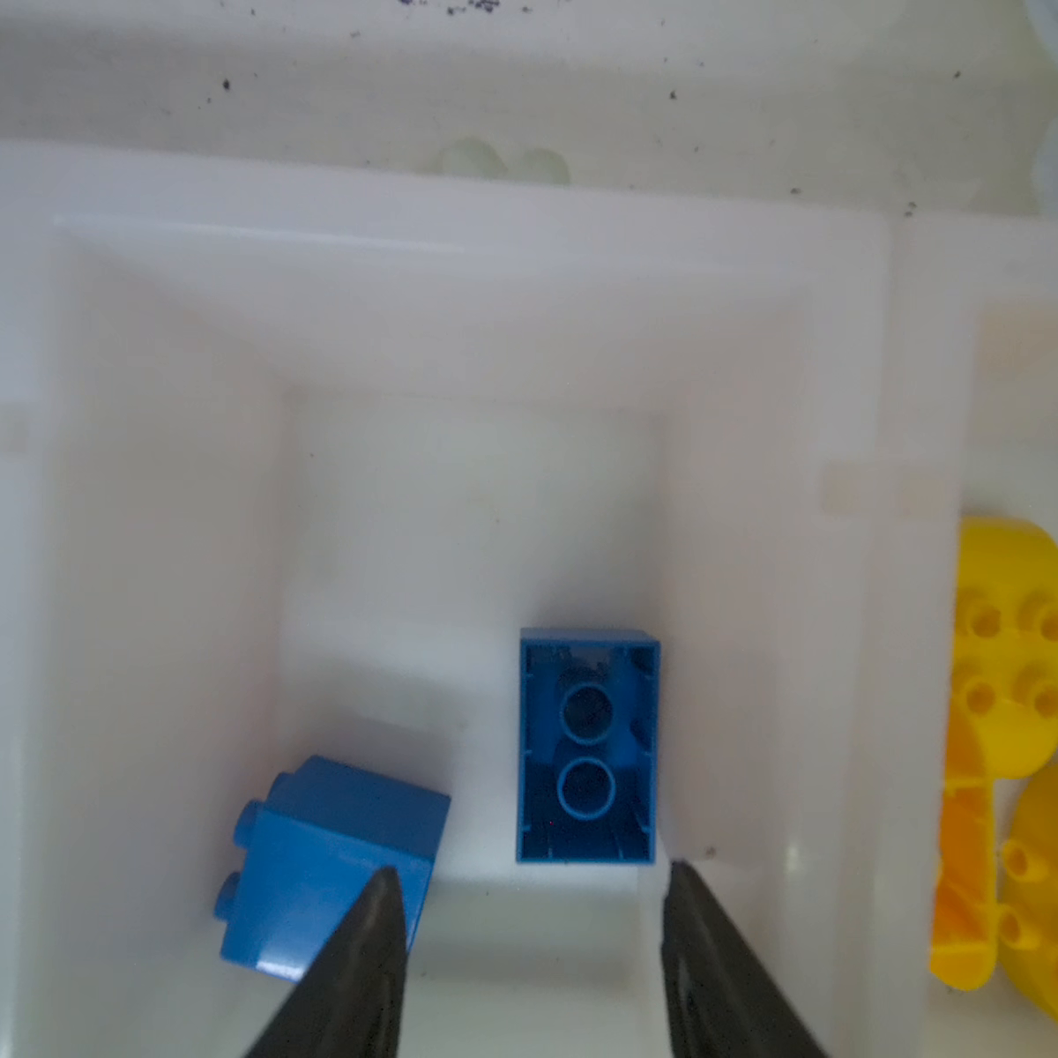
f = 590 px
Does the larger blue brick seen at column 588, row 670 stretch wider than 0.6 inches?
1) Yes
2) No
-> 1
